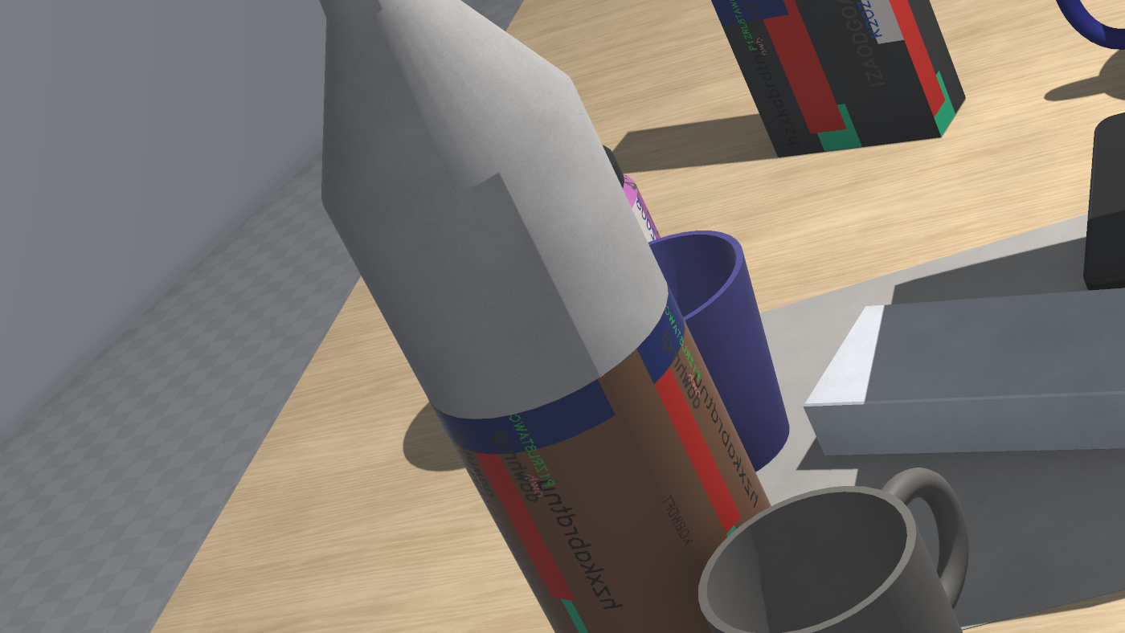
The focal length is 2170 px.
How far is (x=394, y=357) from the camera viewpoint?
111.7cm

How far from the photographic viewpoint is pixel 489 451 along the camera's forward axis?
70.0 centimetres

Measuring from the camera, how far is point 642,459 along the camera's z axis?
697mm

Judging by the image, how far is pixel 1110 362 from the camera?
31.62 inches

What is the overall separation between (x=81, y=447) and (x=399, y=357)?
2.12m

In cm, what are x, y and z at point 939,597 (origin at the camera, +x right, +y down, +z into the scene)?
(11.9, 8.8, 68.2)

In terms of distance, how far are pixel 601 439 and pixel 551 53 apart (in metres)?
0.73

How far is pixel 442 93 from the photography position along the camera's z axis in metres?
0.65

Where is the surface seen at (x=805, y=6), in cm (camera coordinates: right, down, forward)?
(11.9, -15.1, 105.9)

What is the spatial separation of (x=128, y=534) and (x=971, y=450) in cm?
215.1

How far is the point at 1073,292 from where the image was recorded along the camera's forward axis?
2.797 feet

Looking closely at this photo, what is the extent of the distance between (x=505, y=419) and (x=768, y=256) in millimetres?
377

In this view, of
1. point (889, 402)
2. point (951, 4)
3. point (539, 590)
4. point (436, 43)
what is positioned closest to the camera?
point (436, 43)

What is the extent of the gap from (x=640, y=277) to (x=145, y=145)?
2873mm

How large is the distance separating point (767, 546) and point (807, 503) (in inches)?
0.80

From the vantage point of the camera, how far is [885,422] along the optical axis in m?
0.85

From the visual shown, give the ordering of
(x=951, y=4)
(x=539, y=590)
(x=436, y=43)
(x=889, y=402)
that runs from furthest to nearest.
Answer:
(x=951, y=4) > (x=889, y=402) > (x=539, y=590) > (x=436, y=43)

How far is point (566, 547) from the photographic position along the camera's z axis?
2.336 feet

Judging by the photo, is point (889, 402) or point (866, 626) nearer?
point (866, 626)

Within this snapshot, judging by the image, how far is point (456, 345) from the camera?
676 millimetres

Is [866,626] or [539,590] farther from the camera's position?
[539,590]

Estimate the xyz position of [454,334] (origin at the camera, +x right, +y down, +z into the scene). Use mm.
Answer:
(-34, 6, 673)
